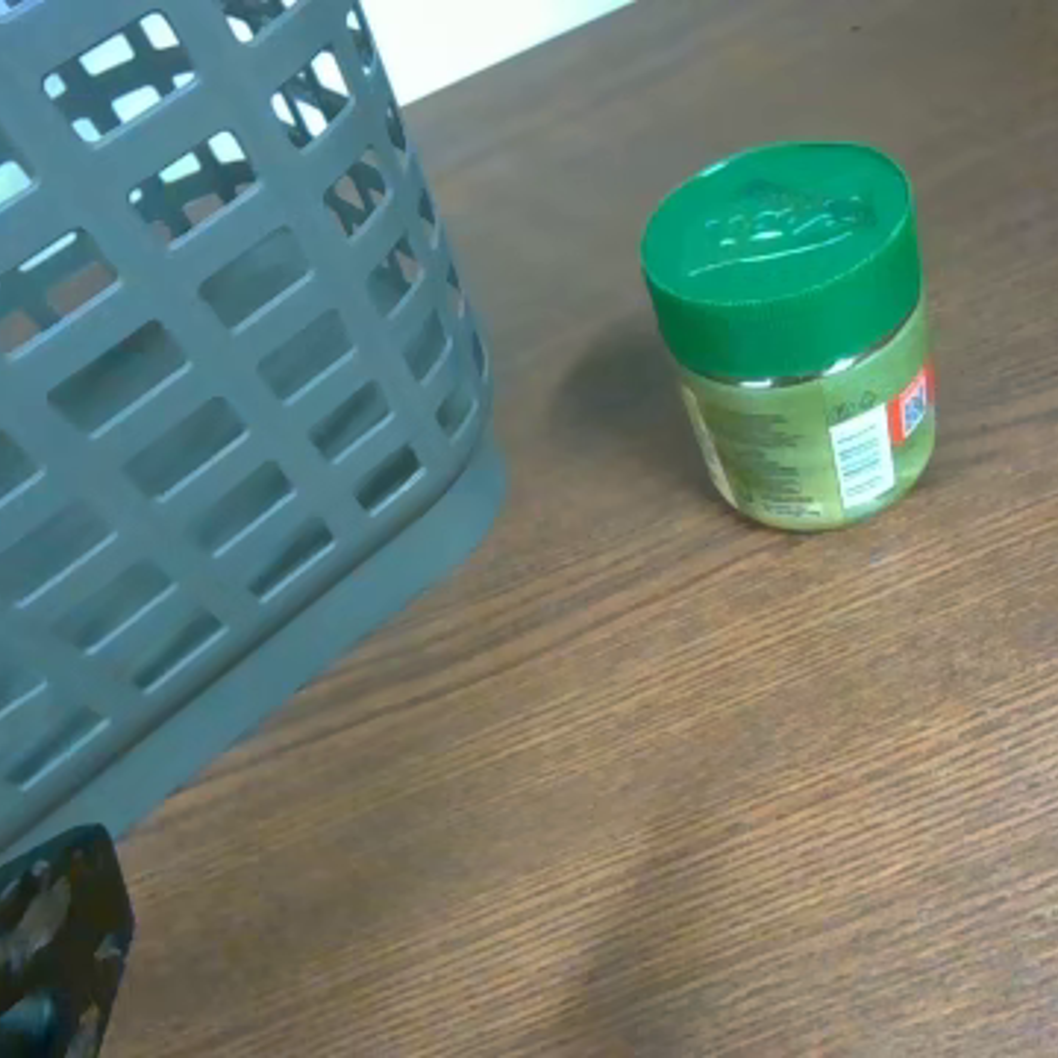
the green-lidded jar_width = 6.3 cm
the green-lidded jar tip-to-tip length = 10.1 cm
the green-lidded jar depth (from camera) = 22.1 cm
